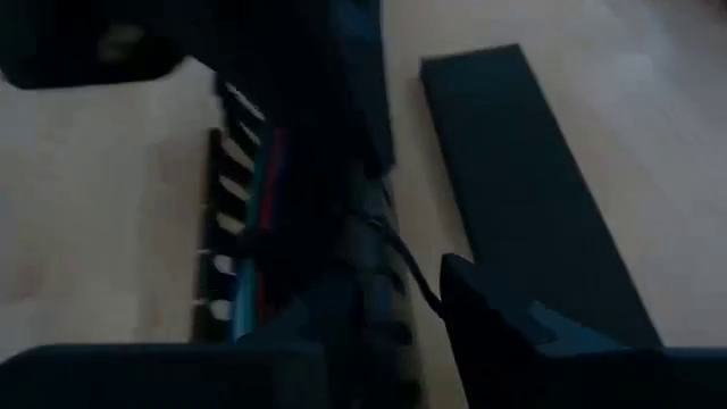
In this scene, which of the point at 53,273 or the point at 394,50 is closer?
the point at 53,273

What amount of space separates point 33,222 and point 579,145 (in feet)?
0.861

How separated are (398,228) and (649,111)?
0.144 meters

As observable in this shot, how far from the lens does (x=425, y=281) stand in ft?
0.476

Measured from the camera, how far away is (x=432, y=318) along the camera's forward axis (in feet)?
0.462

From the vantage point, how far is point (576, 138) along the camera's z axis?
179 mm

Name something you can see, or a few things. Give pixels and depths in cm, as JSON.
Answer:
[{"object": "flat black strip", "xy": [523, 194], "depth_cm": 15.8}]

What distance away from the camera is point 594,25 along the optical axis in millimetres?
221

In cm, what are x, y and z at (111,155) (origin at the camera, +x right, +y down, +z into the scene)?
(-13.2, -2.6, 19.0)

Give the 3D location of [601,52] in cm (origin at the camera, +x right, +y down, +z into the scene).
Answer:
(13.3, -8.7, 20.8)

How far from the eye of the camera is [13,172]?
0.617ft

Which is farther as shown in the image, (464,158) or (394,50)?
(394,50)

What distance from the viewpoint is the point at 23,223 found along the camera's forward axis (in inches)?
6.85

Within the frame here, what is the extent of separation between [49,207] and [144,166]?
4.7cm

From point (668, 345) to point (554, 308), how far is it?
4.2 cm

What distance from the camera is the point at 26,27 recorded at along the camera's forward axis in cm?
11.9

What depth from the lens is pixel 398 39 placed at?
0.220 m

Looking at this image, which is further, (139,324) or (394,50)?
(394,50)
